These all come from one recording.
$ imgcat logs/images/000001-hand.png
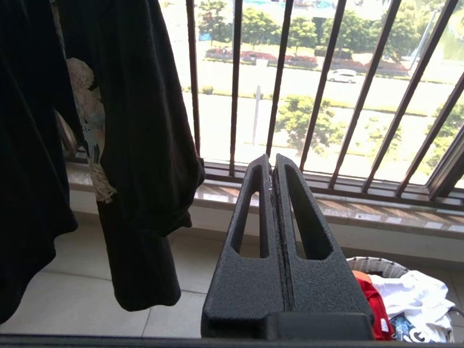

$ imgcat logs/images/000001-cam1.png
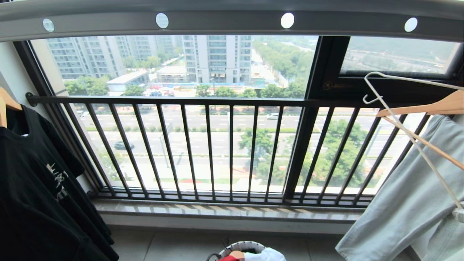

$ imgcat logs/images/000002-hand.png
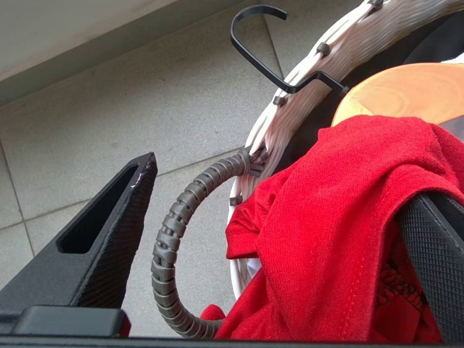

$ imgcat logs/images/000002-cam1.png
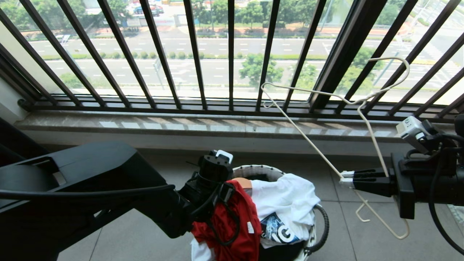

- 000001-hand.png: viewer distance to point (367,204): 117.4 centimetres
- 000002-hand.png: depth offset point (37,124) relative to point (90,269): 54.0 centimetres
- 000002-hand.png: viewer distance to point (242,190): 21.8 centimetres
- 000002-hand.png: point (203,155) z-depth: 57.3 centimetres
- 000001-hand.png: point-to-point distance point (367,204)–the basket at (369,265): 28.8 centimetres
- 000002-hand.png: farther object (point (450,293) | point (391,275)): Point (391,275)
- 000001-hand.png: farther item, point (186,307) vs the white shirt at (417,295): Point (186,307)
